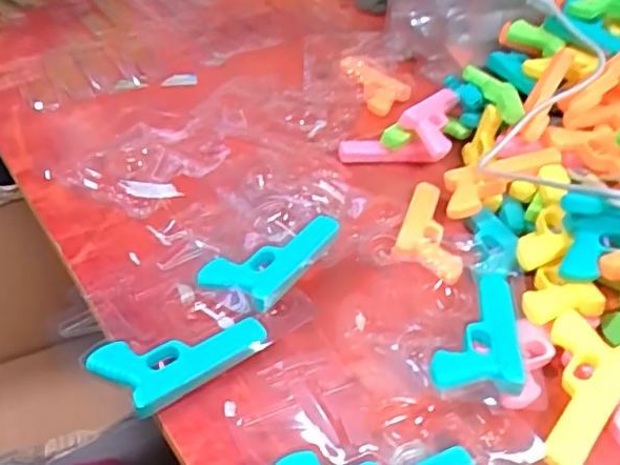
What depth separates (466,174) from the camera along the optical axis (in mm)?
602

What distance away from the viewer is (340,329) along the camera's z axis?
472 mm

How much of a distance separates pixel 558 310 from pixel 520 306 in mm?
28

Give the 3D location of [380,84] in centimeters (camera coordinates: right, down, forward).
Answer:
(8.6, -18.1, 76.1)

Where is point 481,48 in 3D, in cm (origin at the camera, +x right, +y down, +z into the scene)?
(20.5, -22.0, 74.9)

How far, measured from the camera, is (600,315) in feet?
1.621

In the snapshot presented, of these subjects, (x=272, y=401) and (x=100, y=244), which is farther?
(x=100, y=244)

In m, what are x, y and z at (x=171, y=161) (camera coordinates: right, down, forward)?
(-0.139, -0.071, 0.607)

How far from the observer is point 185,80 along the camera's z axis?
0.757 m

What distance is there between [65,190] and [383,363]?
0.337 meters

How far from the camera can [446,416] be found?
1.416 ft

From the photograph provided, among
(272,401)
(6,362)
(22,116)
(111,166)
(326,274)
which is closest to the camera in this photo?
(272,401)

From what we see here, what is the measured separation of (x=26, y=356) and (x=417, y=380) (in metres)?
0.693

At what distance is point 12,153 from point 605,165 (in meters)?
0.573

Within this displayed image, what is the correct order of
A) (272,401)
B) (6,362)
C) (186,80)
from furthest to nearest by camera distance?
(6,362)
(186,80)
(272,401)

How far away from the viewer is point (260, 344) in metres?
0.453

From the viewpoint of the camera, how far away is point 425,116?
663mm

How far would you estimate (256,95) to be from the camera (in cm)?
73.4

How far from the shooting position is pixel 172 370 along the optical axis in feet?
1.393

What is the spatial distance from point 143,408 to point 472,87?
0.474 meters

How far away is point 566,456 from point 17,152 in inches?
21.81

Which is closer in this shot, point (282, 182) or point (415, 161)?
point (282, 182)

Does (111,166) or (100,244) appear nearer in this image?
(100,244)
